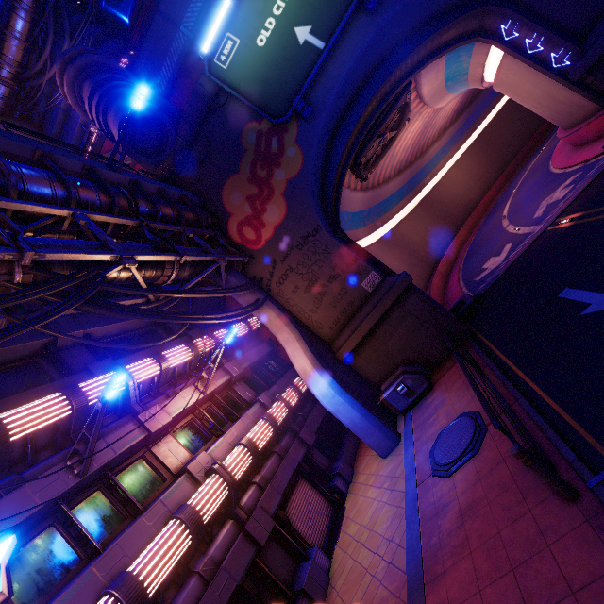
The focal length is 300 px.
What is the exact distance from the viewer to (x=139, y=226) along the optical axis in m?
11.5

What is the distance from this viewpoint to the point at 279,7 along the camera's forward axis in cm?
1412

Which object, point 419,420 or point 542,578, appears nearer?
point 542,578

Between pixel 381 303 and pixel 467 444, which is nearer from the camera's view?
pixel 467 444

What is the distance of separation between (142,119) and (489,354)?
17653mm

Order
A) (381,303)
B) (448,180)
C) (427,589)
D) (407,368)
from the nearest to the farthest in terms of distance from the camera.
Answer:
(427,589), (407,368), (381,303), (448,180)

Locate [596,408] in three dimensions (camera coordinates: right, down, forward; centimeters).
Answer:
(566, 204, 579)

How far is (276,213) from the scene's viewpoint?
1611 cm

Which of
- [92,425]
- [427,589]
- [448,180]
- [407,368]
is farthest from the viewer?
[448,180]

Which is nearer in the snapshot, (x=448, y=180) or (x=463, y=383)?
(x=463, y=383)

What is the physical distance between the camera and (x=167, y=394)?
1145 centimetres

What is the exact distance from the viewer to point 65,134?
32.3 m

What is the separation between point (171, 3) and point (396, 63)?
14.0 meters

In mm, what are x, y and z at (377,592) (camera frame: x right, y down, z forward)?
(1763, 6734, 7008)

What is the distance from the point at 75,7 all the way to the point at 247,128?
33.4m

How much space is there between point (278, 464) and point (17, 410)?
336 inches

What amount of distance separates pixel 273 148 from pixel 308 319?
30.0ft

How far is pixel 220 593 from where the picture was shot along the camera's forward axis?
736 centimetres

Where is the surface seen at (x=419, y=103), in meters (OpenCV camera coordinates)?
(9.66, -16.33, 24.83)

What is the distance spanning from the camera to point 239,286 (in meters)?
14.4

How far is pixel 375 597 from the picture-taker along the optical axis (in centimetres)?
696

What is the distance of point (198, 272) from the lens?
43.5 ft

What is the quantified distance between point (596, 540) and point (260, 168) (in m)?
17.0
